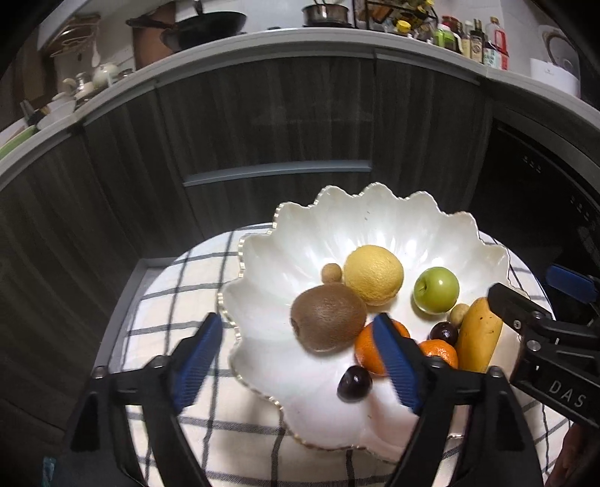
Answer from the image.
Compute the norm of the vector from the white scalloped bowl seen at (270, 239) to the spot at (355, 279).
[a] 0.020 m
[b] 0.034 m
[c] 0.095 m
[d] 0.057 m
[c]
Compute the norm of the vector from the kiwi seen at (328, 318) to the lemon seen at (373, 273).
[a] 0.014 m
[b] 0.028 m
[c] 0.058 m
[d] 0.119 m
[c]
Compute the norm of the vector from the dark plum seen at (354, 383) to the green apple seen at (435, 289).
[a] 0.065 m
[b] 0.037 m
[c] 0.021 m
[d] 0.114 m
[d]
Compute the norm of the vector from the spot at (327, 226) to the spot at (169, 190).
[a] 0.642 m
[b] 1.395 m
[a]
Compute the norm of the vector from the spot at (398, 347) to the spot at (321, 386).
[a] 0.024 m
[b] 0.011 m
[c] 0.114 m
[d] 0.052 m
[c]
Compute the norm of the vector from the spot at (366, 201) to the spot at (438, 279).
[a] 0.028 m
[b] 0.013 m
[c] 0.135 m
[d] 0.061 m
[c]
